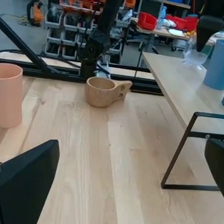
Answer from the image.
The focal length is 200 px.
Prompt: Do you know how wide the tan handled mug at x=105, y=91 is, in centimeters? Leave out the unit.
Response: 8.9

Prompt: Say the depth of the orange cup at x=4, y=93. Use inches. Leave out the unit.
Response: 16.0

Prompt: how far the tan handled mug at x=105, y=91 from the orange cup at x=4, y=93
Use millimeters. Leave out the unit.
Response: 259

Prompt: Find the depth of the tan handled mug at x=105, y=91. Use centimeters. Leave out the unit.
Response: 56.9

